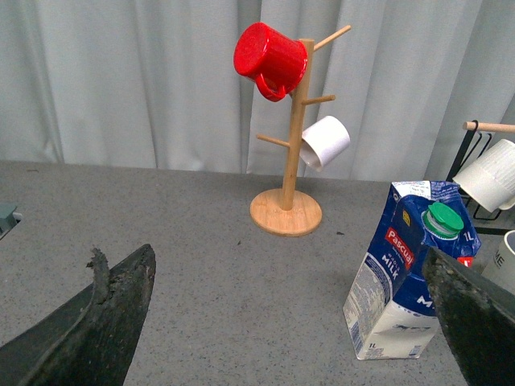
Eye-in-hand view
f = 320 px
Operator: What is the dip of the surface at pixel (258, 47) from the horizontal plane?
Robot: about 62°
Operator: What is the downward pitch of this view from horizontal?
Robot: about 33°
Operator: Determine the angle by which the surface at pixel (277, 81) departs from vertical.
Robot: about 19°
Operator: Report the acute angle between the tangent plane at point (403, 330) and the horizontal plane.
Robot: about 76°
